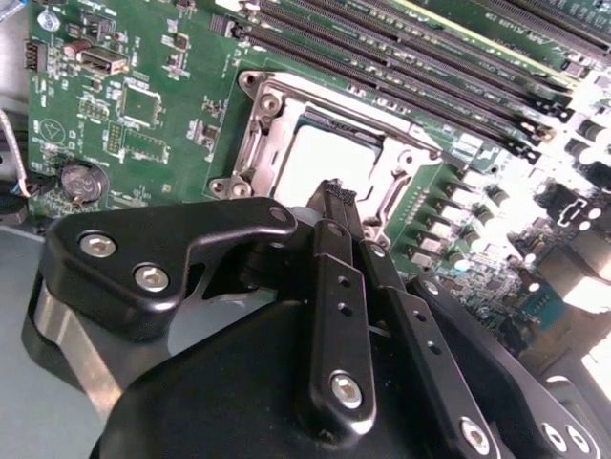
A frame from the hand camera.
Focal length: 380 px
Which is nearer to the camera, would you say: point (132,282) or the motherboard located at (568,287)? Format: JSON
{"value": "point (132,282)"}
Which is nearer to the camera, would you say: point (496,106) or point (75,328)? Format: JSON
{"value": "point (75,328)"}
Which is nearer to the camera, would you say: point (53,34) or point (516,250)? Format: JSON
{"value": "point (53,34)"}
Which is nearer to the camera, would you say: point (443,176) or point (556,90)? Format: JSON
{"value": "point (556,90)"}
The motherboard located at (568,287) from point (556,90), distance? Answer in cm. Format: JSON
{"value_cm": 9.9}
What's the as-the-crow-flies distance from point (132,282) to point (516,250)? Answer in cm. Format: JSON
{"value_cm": 20.6}
